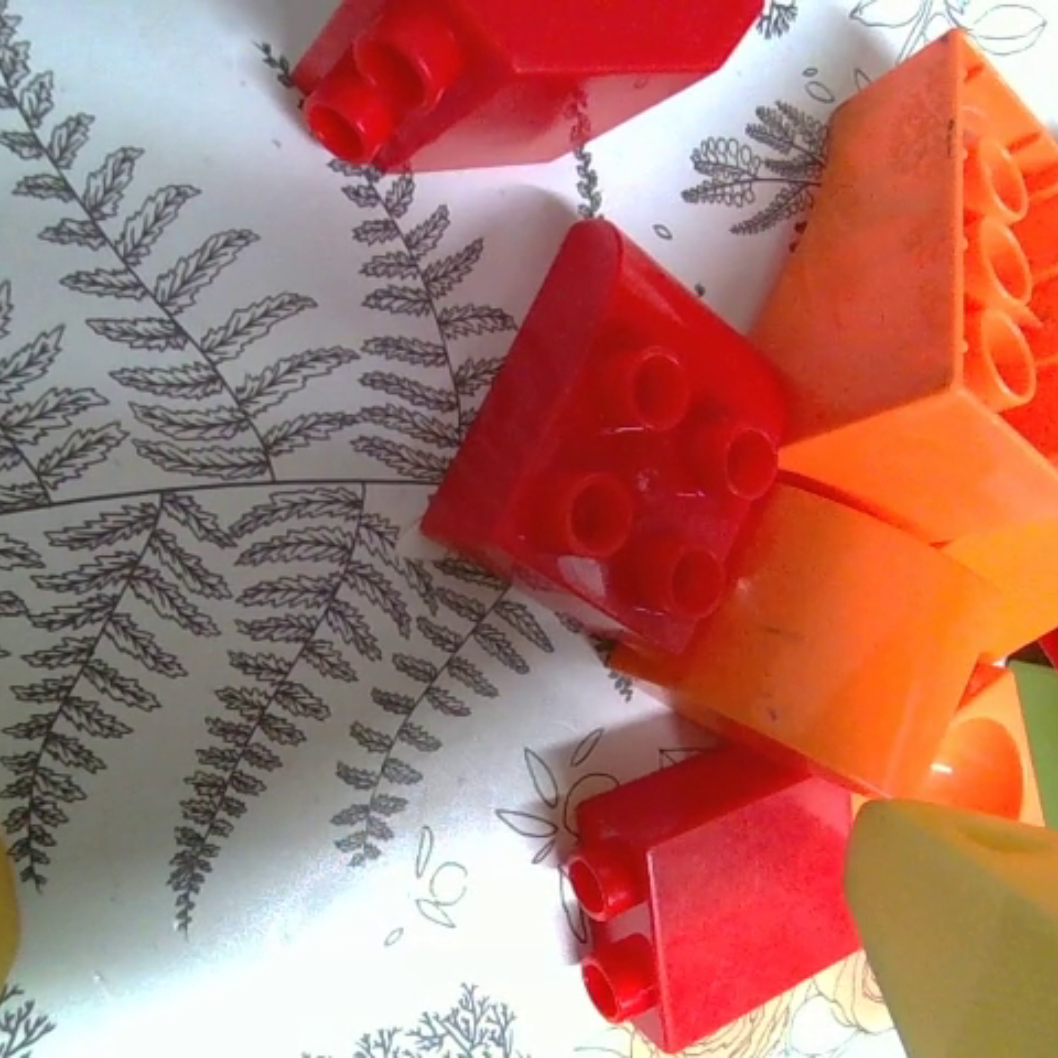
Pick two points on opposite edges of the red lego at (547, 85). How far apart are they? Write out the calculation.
Physical size ≈ 4.3 cm
Opposite edges: (298, 85), (688, 85)
Size in pixels = 688 − 298 = 390 px
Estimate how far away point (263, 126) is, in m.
0.10
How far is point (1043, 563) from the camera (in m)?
0.12
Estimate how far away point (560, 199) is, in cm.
11.6
